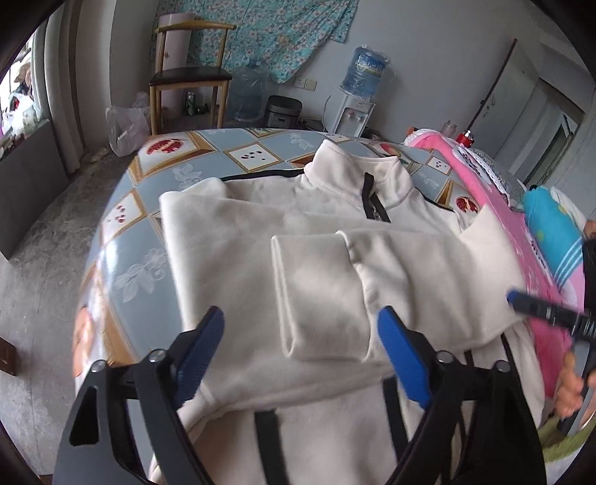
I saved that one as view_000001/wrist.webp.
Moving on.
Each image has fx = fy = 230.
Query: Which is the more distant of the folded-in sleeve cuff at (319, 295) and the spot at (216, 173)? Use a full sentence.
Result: Depth comparison of the folded-in sleeve cuff at (319, 295) and the spot at (216, 173): the farther is the spot at (216, 173).
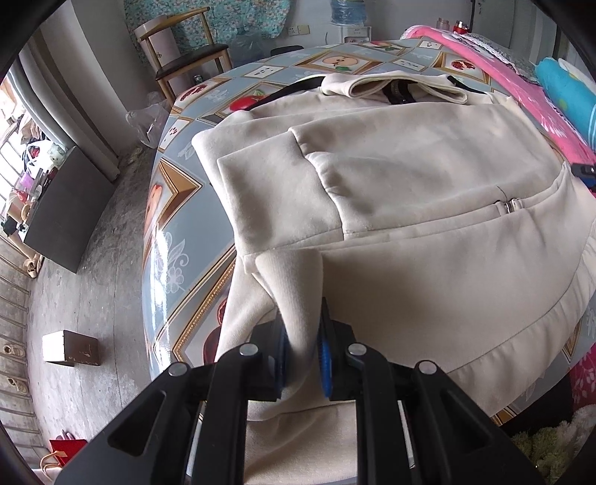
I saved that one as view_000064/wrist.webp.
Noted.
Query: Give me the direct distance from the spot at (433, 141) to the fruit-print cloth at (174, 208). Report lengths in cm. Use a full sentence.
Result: Measured point to point, the spot at (433, 141) and the fruit-print cloth at (174, 208) are 26.4 cm apart.
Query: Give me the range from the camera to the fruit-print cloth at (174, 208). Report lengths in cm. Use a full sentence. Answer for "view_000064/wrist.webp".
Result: Seen from the camera, the fruit-print cloth at (174, 208) lies at a depth of 19.6 cm.
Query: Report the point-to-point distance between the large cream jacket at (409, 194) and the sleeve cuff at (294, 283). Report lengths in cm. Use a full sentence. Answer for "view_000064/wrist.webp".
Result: Taking depth into account, the large cream jacket at (409, 194) and the sleeve cuff at (294, 283) are 11.2 cm apart.
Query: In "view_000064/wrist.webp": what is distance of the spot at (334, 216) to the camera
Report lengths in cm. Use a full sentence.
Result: From where the picture was taken, the spot at (334, 216) is about 14.0 cm away.
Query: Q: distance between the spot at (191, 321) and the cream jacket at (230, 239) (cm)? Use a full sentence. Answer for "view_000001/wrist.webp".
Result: The Euclidean distance from the spot at (191, 321) to the cream jacket at (230, 239) measures 7.8 cm.
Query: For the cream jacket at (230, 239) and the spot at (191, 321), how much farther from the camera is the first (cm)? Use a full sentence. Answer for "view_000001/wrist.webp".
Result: The cream jacket at (230, 239) sits deeper in the scene than the spot at (191, 321), by 4.8 cm.
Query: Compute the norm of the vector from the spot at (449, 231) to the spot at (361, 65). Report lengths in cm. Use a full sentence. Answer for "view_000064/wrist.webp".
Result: distance from the spot at (449, 231) to the spot at (361, 65) is roughly 37.4 cm
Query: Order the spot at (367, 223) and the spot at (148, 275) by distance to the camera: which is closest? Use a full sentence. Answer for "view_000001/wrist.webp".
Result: Comparing the spot at (367, 223) and the spot at (148, 275), the smaller distance from the camera belongs to the spot at (148, 275).
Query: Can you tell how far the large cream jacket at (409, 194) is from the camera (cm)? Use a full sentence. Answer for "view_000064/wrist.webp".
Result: The camera sees the large cream jacket at (409, 194) at a depth of 14.7 cm.
